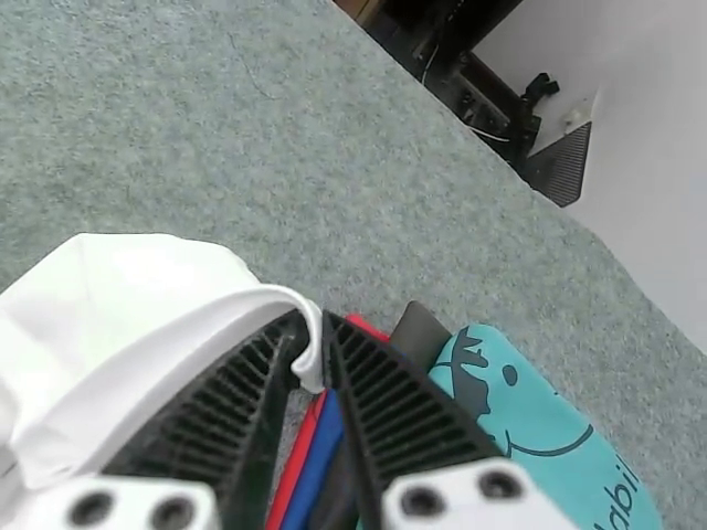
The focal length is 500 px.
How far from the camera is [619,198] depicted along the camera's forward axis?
1.003 metres

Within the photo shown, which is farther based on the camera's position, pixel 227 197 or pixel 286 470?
pixel 227 197

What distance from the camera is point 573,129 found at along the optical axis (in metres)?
1.288

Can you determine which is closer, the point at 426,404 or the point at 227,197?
the point at 426,404

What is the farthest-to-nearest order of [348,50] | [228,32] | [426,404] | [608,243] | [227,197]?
1. [608,243]
2. [348,50]
3. [228,32]
4. [227,197]
5. [426,404]

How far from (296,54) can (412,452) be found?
305mm

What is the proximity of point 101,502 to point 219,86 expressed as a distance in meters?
0.263

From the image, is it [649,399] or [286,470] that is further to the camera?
[649,399]

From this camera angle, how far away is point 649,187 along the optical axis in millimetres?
950

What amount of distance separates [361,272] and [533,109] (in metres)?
1.460

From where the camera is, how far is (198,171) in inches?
10.60

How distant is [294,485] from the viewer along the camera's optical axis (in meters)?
0.221

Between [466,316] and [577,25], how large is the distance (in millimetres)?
1429

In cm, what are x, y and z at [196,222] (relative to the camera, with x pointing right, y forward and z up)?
(-7.8, 25.8, 1.9)

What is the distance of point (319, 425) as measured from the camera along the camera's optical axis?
22.9 centimetres

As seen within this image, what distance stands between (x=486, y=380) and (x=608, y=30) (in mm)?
1457

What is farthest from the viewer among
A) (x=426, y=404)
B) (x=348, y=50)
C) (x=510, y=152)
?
(x=510, y=152)

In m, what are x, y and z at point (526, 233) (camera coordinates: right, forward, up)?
(0.137, 0.386, 0.021)

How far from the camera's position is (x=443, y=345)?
26.4cm

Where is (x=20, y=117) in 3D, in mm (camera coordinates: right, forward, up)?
(-153, 234, 67)

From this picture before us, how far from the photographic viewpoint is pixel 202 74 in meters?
0.293

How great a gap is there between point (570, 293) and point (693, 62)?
952mm

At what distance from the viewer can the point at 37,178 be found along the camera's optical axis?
0.749 ft
